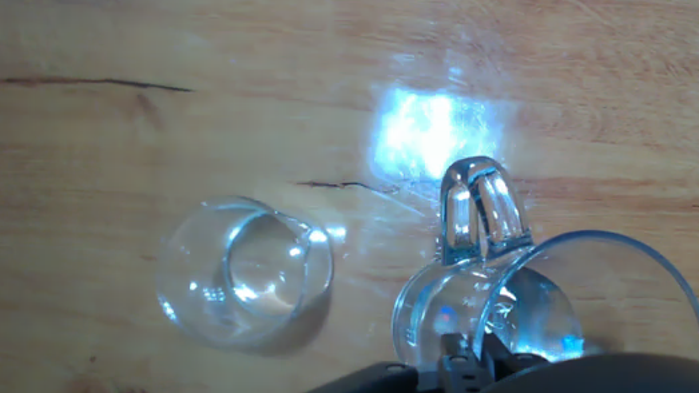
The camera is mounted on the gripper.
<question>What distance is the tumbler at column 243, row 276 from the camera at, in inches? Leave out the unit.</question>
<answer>17.9</answer>
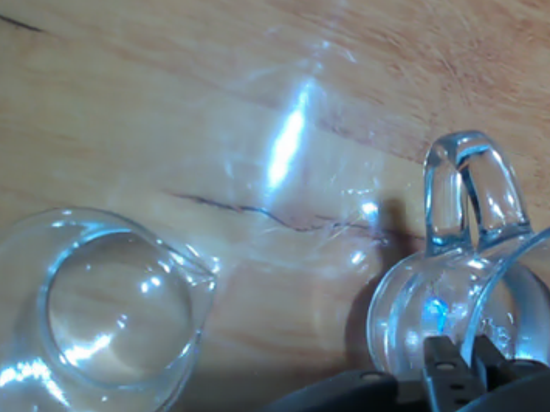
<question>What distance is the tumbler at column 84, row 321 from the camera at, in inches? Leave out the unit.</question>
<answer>14.2</answer>
